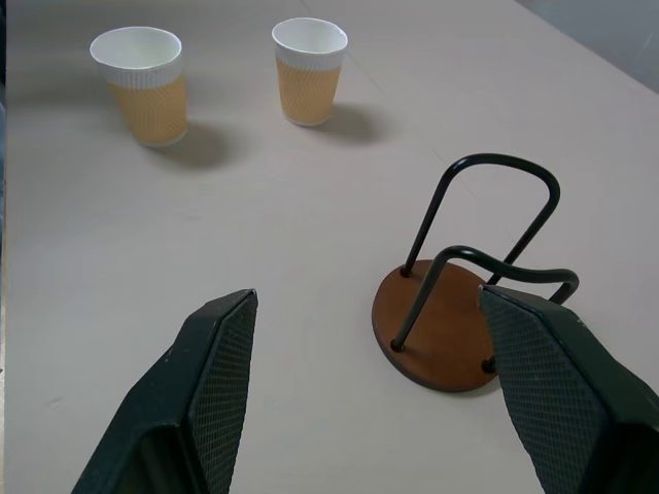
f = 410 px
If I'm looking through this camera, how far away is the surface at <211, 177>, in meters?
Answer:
That's 0.342 m.
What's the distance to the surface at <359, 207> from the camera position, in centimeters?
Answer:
Roughly 34.0 cm from the viewpoint.
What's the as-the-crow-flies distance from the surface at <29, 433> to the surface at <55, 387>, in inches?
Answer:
It's about 1.0 in.
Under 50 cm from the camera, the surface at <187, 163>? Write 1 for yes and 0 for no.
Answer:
1
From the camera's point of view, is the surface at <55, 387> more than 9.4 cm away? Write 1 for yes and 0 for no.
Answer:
1
